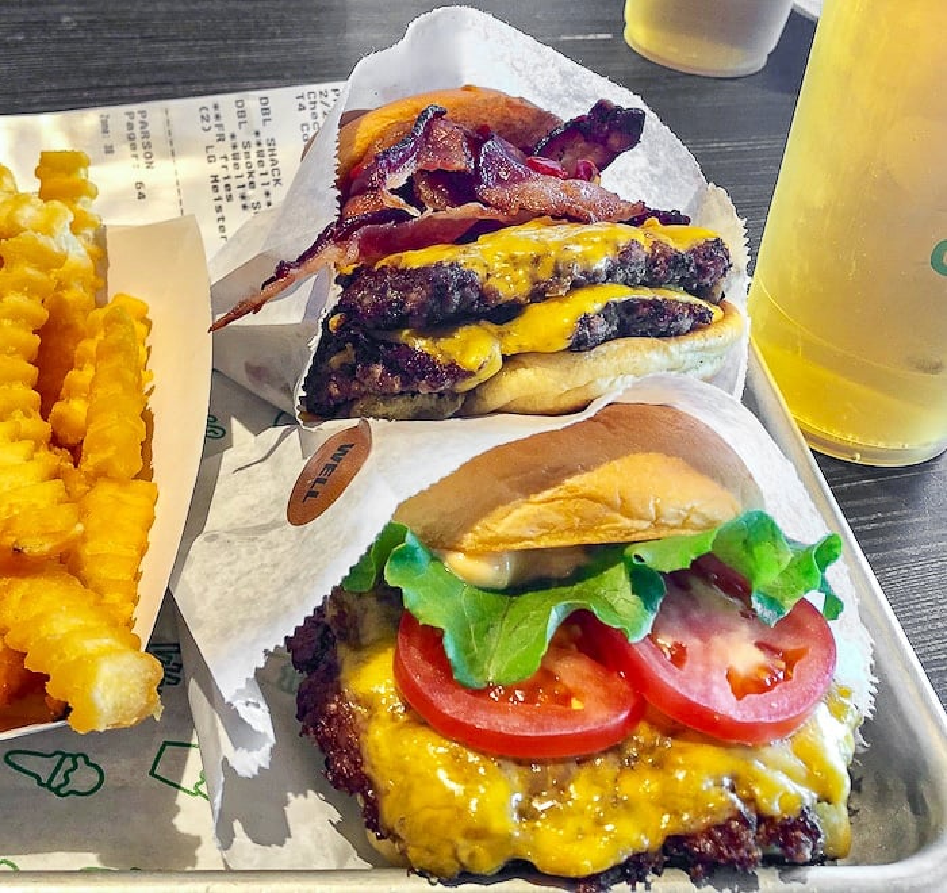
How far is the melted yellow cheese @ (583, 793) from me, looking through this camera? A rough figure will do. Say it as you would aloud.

Thirty-two centimetres.

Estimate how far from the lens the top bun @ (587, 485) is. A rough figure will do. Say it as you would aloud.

Thirty-five centimetres.

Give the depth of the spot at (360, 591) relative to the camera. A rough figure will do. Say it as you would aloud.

Thirty-five centimetres.

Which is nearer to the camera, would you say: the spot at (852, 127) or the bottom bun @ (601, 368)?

The bottom bun @ (601, 368).

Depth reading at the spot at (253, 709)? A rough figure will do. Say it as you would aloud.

Thirty-four centimetres.

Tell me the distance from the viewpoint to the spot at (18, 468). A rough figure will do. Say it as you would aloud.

Thirty-four centimetres.

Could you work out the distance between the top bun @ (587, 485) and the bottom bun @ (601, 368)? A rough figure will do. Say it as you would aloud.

Three centimetres.

